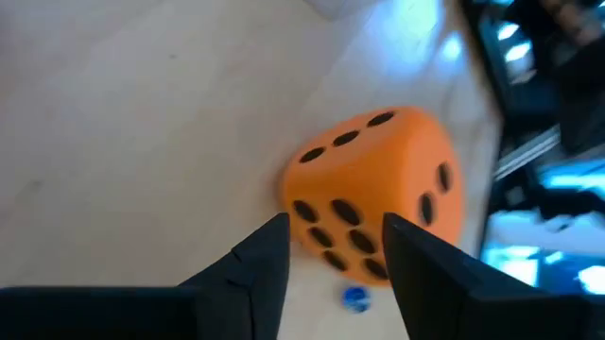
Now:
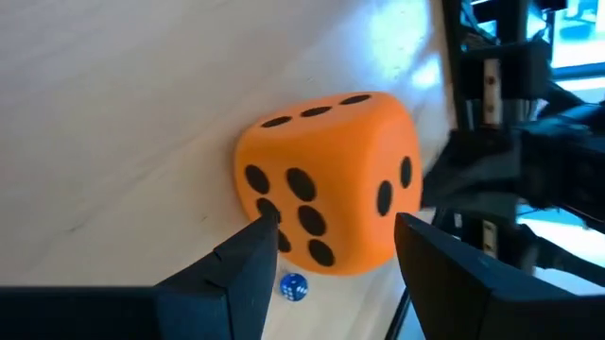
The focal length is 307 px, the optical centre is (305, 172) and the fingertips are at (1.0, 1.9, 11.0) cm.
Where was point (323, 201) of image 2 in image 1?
[370, 222]
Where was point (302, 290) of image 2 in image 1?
[364, 302]
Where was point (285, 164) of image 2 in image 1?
[328, 196]
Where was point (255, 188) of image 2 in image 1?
[306, 219]
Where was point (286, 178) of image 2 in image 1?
[332, 207]
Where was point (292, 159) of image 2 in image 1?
[333, 189]
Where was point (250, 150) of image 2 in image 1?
[294, 187]
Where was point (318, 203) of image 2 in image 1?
[364, 226]
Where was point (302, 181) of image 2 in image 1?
[346, 208]
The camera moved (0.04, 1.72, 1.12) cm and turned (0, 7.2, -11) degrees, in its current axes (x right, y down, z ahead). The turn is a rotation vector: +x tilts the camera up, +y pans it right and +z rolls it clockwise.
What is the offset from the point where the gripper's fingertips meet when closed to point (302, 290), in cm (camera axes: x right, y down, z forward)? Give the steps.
Match in image 1: (364, 302)
Lens distortion: small
With the camera's turn undone = (364, 302) rotated by (0, -7.2, 11) degrees = (300, 306)
Disparity in y = 306 - 290 = 16 px
Pixels from centre = 306 - 172 = 134 px
Depth = (focal length × move down - pixels from centre × move ahead) / disparity = (307 × 1.72 - 134 × 1.12) / 16 = (528.04 - 150.08) / 16 = 377.96 / 16 = 23.6 cm
Right of the camera = (x - centre x) × depth / focal length = (302 - 305) × 23.6 / 307 = -0.2 cm
Down from the camera = (y - centre y) × depth / focal length = (290 - 172) × 23.6 / 307 = 9.1 cm
Offset = (right, down, depth) - fingertips = (-0.2, 9.1, 23.6) - (1.0, 1.9, 11.0) = (-1.2, 7.2, 12.6) cm
Would closing now pinch that exact spot? no
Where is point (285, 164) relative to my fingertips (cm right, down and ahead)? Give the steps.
Match in image 1: (328, 196)
Lens distortion: small
With the camera's turn undone = (328, 196) rotated by (0, -7.2, 11) degrees = (285, 196)
Disparity in y = 196 - 164 = 32 px
Pixels from centre = 196 - 172 = 24 px
Depth = (focal length × move down - pixels from centre × move ahead) / disparity = (307 × 1.72 - 24 × 1.12) / 32 = (528.04 - 26.88) / 32 = 501.16 / 32 = 15.7 cm
Right of the camera = (x - centre x) × depth / focal length = (285 - 305) × 15.7 / 307 = -1.0 cm
Down from the camera = (y - centre y) × depth / focal length = (164 - 172) × 15.7 / 307 = -0.4 cm
Offset = (right, down, depth) - fingertips = (-1.0, -0.4, 15.7) - (1.0, 1.9, 11.0) = (-2.0, -2.3, 4.7) cm
Would closing now pinch that exact spot? no
